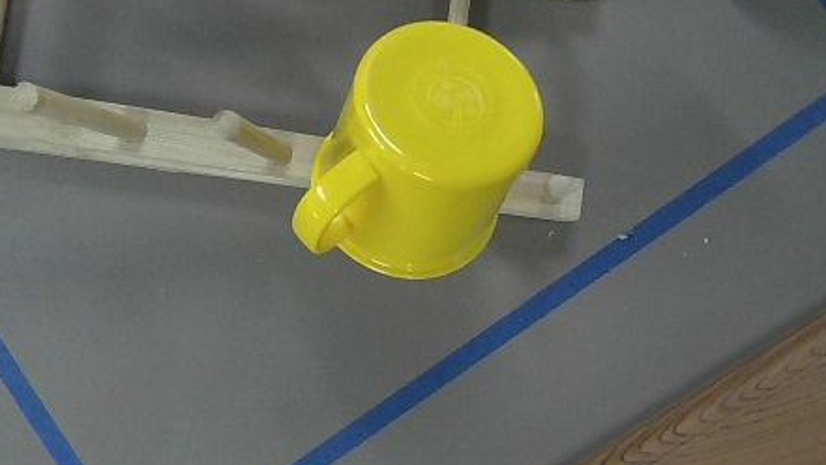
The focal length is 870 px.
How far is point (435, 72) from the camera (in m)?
0.291
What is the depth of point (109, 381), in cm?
39.8
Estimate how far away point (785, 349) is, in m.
0.368
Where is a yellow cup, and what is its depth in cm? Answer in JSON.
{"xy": [429, 145], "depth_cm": 27.9}
